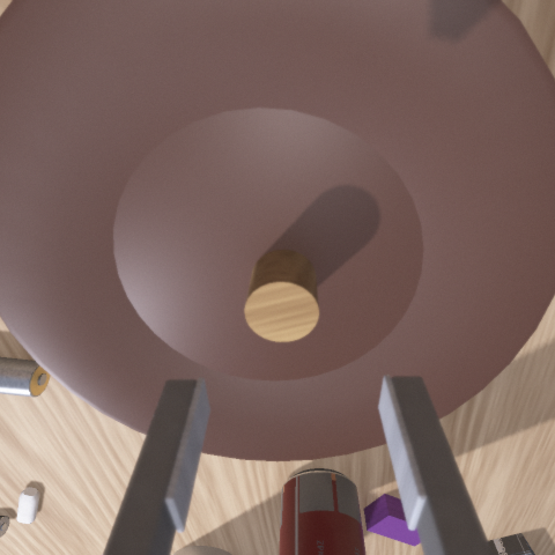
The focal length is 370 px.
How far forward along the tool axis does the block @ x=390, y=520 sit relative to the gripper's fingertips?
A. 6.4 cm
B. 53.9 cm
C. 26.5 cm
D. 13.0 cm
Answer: A
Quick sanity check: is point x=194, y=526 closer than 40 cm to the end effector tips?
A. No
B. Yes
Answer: B
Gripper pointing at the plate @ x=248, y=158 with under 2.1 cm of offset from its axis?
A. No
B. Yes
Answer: A
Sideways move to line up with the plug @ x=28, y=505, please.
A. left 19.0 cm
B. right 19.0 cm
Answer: A
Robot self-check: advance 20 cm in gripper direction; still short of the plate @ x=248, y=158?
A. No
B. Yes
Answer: A
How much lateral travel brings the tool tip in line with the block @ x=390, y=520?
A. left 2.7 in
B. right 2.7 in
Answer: B
